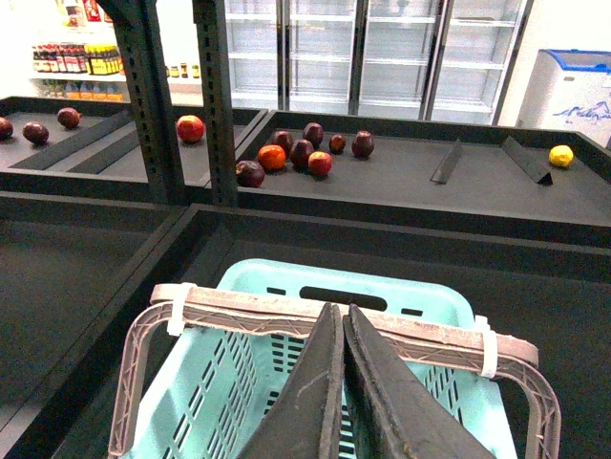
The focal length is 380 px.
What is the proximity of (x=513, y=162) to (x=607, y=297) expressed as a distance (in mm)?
754

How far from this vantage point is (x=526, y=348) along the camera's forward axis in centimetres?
23.9

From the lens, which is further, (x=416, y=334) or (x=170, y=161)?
(x=170, y=161)

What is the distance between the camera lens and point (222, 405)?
427mm

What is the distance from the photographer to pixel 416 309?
45.6cm

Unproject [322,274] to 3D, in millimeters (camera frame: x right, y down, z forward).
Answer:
(21, 50, 465)

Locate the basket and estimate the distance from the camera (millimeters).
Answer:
(449,308), 434 millimeters

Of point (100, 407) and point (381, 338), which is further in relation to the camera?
point (100, 407)

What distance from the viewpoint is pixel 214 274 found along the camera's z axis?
0.76 metres

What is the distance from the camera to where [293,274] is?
0.47 m

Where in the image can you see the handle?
(240, 301)

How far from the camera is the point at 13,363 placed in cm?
57.4

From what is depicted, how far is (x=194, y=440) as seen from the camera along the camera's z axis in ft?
1.20

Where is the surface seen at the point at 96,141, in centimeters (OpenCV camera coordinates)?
(-82.6, -36.7, 150.0)

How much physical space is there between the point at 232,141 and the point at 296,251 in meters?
0.28

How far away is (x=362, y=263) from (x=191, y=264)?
35.6 cm

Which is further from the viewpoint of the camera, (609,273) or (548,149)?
(548,149)

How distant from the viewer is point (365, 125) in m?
1.55

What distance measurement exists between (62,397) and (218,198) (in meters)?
0.51
